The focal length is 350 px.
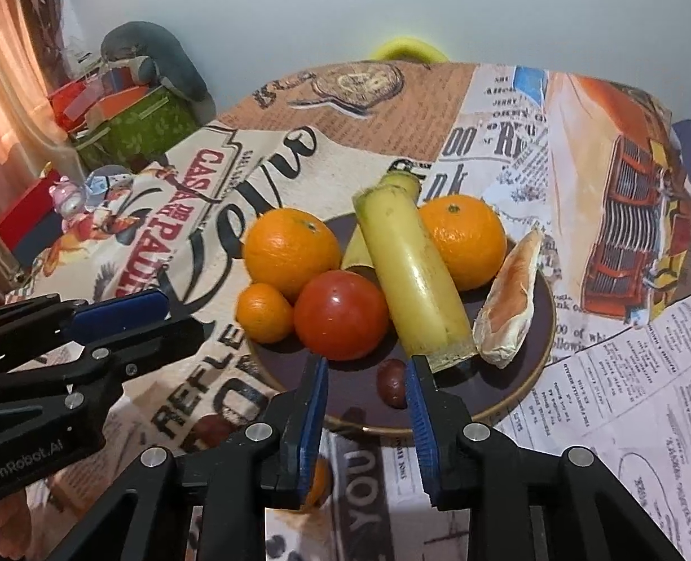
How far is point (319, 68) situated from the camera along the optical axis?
0.469 metres

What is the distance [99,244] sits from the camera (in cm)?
30.4

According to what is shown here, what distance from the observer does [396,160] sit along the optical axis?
1.130ft

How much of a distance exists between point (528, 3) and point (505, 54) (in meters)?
0.215

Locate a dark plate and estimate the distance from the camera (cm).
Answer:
(535,349), 16.3 cm

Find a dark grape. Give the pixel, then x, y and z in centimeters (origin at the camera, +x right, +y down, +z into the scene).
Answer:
[394,383], at (2.2, 4.8, 15.8)

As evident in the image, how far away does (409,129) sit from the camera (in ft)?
1.228

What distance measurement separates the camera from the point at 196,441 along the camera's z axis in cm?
18.0

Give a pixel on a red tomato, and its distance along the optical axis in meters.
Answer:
(341, 315), 0.170 meters

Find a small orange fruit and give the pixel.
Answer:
(320,484)

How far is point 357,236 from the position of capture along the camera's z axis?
0.223 metres

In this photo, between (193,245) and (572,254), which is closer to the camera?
(572,254)

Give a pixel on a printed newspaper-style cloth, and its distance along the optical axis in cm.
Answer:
(656, 360), 14.4 cm

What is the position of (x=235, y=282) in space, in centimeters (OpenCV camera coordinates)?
(-8.5, 0.2, 26.1)

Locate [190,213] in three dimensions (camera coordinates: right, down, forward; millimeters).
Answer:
(-164, -71, 340)

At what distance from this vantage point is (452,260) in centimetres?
19.6

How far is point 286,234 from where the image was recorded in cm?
20.1

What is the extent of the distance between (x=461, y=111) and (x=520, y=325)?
1.113ft

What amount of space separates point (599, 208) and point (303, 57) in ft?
4.052

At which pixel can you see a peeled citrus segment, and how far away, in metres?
(509,301), 0.163 metres

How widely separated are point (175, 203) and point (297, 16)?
3.545 feet

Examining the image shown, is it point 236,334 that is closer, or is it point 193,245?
point 236,334

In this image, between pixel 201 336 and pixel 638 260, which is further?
pixel 638 260
